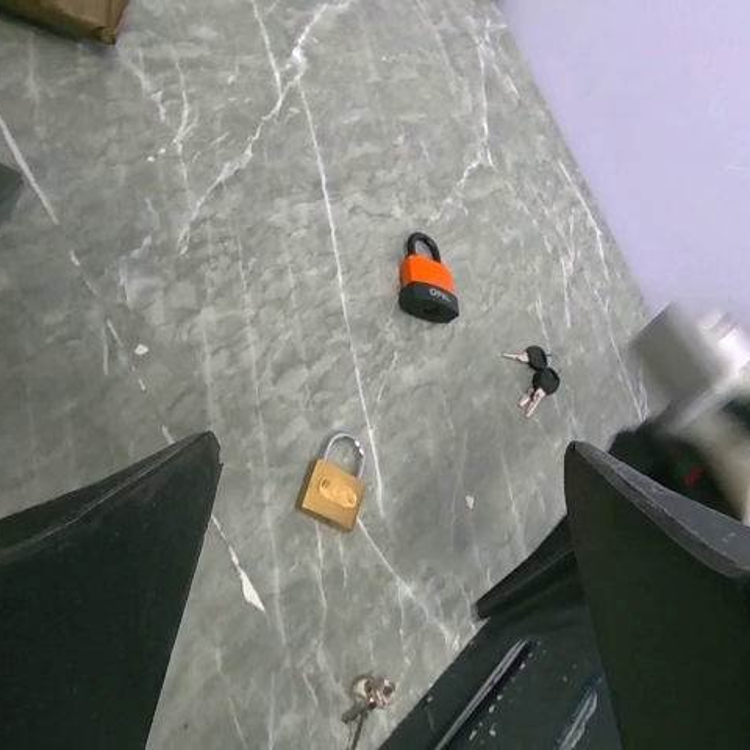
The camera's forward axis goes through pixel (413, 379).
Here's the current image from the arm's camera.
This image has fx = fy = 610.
- where is the brass padlock relative to the camera? answer as x, y, z in inches, using x right, y down, z forward.
= (-1.8, 2.6, 14.0)
- Describe the small metal key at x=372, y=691's position with the gripper's fingertips as the reference point: three values x, y, z in inches, camera axes x right, y down, z forward.
= (-0.7, 6.3, 7.8)
